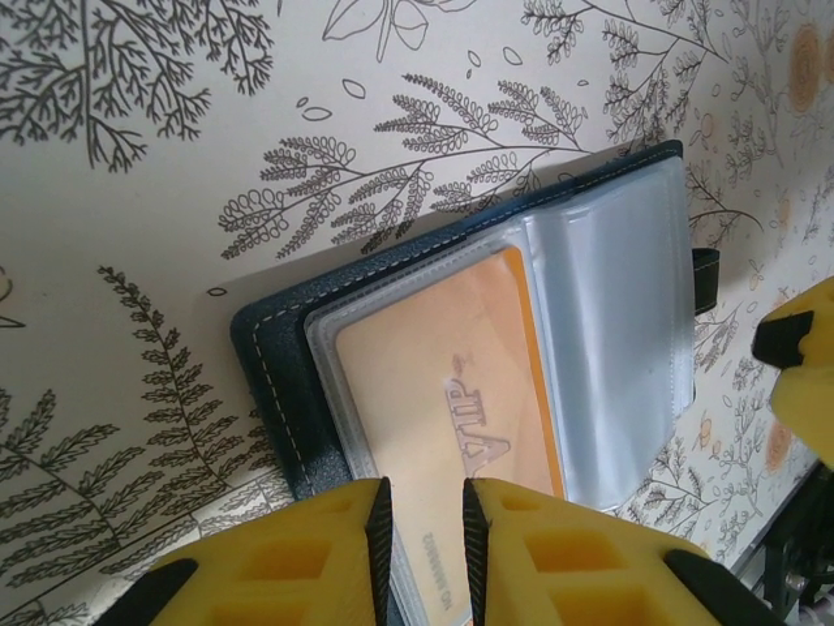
Forward distance along the gripper's pointing direction, fingertips to the card holder @ column 511, row 344 in mm? Just the number.
Answer:
43
How much should the end effector move right or left, up or down, and forward or back to get to the tan card @ column 441, row 368 in mm?
Answer:
3 right; 10 up; 29 forward
How much do the fingers need to go left or right to get in line with the card holder @ column 511, row 344 in mm?
Answer:
21 right
